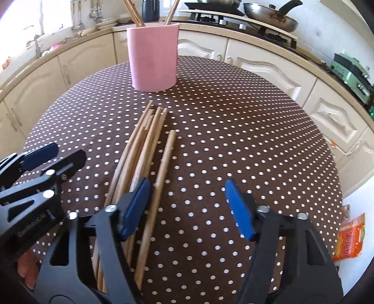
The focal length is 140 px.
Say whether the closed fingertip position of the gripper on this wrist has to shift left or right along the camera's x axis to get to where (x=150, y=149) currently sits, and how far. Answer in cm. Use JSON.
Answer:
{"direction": "left", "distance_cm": 4.0}

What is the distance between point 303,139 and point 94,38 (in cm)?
112.6

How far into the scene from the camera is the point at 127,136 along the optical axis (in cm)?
15.9

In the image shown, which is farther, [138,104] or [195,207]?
[138,104]

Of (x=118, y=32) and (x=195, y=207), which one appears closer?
(x=195, y=207)

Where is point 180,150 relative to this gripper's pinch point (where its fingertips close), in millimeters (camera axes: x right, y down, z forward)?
(-9, -30, 22)

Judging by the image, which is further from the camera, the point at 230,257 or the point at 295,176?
the point at 295,176

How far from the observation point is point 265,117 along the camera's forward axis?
0.202 metres

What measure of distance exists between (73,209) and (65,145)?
0.093 meters

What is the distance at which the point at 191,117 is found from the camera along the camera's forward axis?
18.7cm

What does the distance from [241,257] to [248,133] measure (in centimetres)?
14.6

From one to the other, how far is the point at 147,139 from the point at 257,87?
0.253 meters

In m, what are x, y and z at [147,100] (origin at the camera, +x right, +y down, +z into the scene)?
(-0.062, -0.066, 0.206)

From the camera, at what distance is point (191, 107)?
20.0cm

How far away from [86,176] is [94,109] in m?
0.118

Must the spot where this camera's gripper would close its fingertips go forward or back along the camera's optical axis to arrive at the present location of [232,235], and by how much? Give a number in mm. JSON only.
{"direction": "back", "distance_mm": 30}

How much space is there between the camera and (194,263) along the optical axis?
8.4cm

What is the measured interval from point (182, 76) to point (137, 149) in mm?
188

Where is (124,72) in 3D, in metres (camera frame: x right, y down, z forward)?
(-0.143, -0.160, 0.274)

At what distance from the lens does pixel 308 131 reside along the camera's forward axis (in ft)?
0.642

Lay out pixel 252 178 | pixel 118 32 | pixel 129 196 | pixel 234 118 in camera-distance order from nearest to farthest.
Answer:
1. pixel 129 196
2. pixel 252 178
3. pixel 234 118
4. pixel 118 32

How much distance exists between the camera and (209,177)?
0.441 feet

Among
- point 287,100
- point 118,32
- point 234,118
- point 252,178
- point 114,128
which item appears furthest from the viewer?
point 118,32

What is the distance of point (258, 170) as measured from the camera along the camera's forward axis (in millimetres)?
141

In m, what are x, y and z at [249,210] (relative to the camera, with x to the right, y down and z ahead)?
(0.035, 0.038, 0.071)

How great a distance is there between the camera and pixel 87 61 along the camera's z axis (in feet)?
2.172

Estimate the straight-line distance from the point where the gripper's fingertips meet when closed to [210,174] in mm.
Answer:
22
